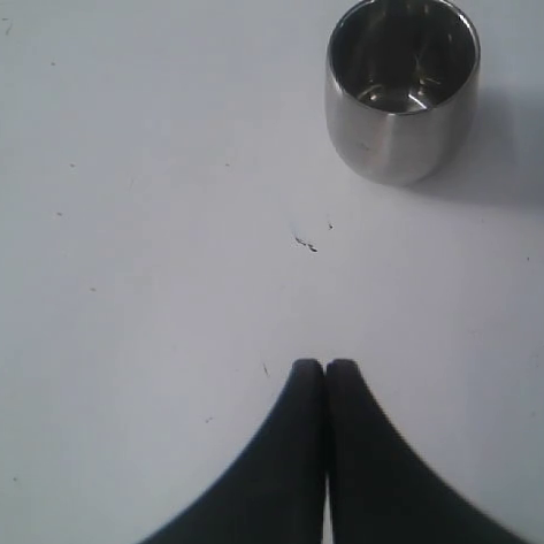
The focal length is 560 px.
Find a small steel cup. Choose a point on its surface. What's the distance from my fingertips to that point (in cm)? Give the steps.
Where the fingertips would meet: at (323, 401), depth ~ 12.0 cm
Small steel cup: at (403, 56), depth ~ 29.8 cm
Ahead = object depth - fingertip depth = 29.8 - 12.0 = 17.8 cm
Right of the fingertips ~ 4.4 cm
Down from the fingertips ~ -13.3 cm
Total distance = sqrt(ahead**2 + right**2 + down**2) = sqrt(17.8**2 + 4.4**2 + (-13.3)**2) = 22.7 cm
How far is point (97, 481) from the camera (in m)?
0.270
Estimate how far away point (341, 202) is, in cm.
31.7
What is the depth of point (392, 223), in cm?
30.9
